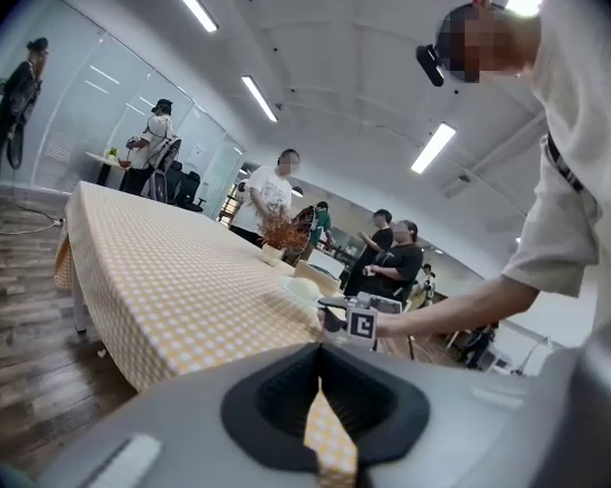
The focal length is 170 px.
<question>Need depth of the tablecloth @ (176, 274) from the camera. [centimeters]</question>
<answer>30.2 cm.</answer>
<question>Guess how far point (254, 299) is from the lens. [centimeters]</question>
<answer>38.4 cm.</answer>
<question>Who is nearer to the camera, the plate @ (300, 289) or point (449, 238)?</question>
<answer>The plate @ (300, 289).</answer>
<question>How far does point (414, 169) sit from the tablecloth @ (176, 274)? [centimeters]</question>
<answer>331.3 cm.</answer>
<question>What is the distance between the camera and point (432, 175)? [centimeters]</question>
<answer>321.4 cm.</answer>
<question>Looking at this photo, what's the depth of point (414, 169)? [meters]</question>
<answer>2.473 m.</answer>
